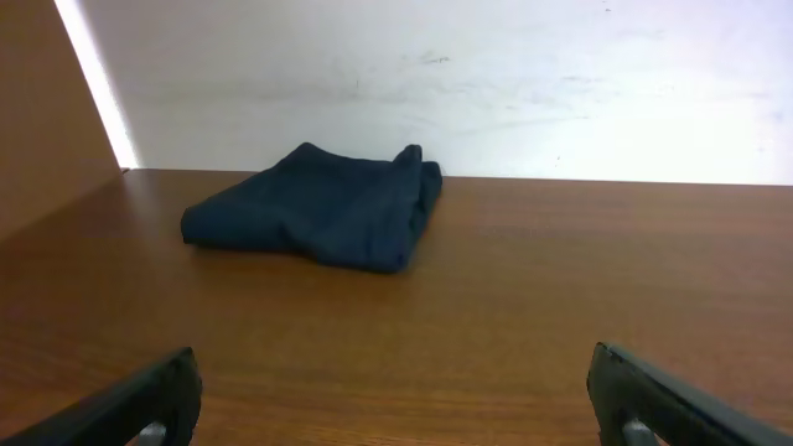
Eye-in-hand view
Projected onto the approach axis, the distance from the fingertips to the black fabric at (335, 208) comes to 36.3 centimeters.
Taken left-right from the claw, the black fabric is located 7.4 centimeters left.
